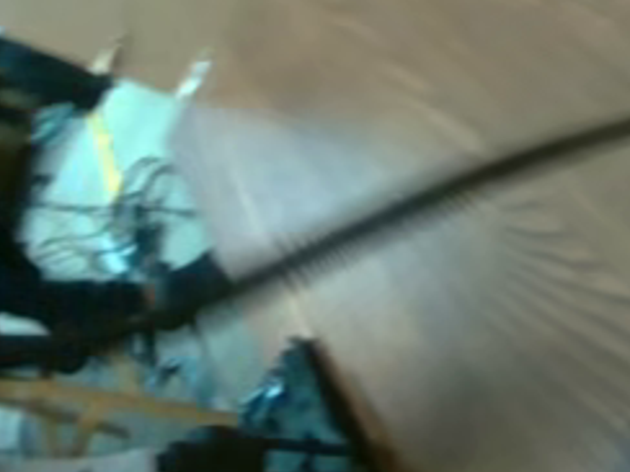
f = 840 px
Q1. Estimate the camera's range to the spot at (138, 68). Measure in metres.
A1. Roughly 0.909 metres from the viewpoint.

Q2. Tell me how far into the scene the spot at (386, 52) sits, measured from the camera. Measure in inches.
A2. Maybe 26.2 inches.

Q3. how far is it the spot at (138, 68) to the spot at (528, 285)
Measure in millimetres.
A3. Looks like 562 millimetres.

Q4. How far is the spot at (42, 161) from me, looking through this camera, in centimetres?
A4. I'd estimate 396.7 centimetres.

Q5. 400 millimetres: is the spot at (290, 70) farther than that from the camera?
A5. yes

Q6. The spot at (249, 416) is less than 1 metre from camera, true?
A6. yes

